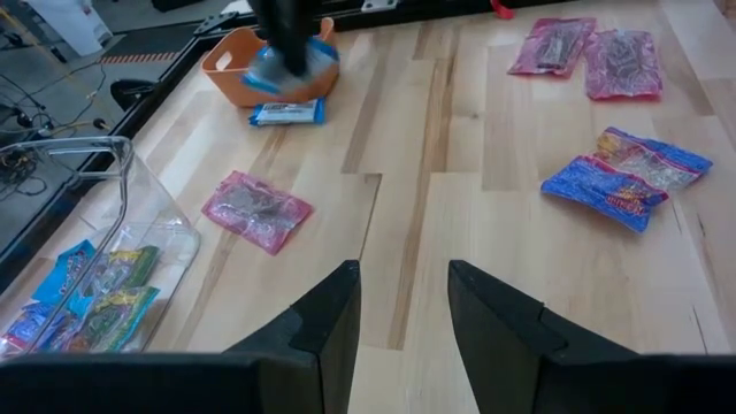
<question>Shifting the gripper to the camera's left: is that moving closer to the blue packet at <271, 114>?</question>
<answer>yes</answer>
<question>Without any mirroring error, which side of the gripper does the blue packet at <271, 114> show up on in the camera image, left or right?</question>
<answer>left</answer>
